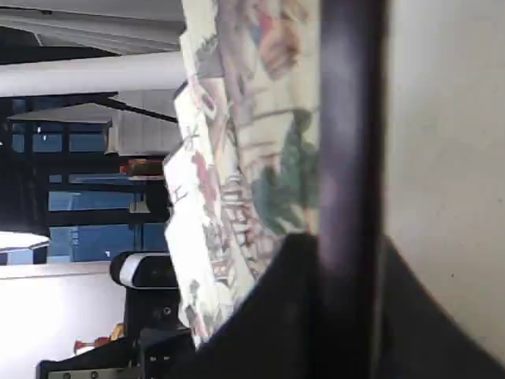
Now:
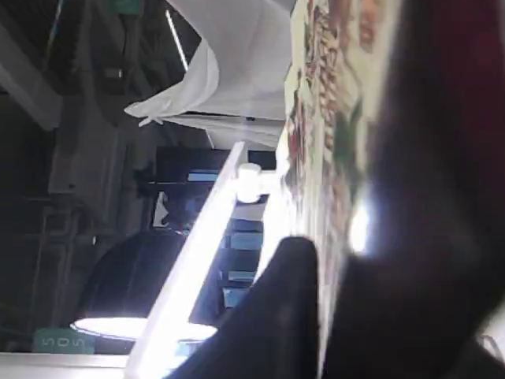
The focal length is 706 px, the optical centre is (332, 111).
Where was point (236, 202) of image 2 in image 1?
out of view
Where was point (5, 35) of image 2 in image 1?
out of view
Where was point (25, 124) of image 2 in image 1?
out of view
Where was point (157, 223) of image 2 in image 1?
out of view
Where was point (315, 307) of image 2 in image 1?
on the gripper
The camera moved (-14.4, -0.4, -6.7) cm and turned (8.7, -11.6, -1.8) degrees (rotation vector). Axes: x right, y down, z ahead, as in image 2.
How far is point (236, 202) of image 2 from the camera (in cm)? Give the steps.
In image 1: out of view, so can't triangulate
Depth by eye ≈ 59.9 cm
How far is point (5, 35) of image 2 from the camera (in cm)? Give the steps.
In image 1: out of view, so can't triangulate
Depth by eye ≈ 441.9 cm
